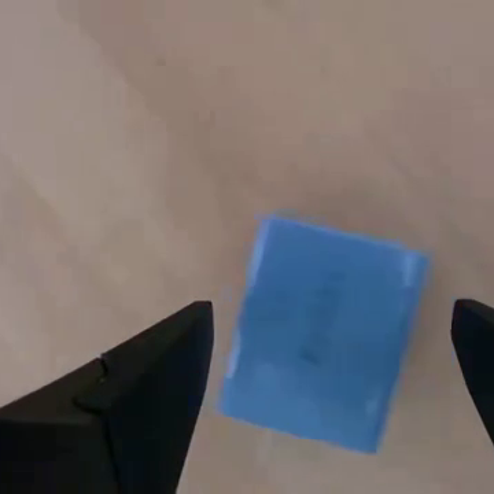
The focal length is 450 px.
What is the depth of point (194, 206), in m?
0.139
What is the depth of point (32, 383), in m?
0.148
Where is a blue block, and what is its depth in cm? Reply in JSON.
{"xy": [325, 330], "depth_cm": 11.1}
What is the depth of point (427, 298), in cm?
13.5
